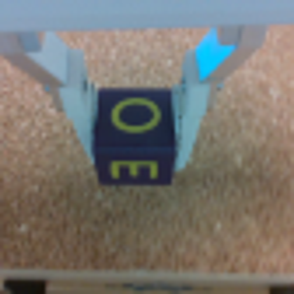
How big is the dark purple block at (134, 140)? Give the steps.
Physical size ≈ 4.7 cm
Endpoints: (134, 89), (134, 183)
Size in the image = 183 - 89 = 94 px
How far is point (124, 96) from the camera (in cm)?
17.4
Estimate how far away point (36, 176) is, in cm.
23.6
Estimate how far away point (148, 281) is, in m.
0.23
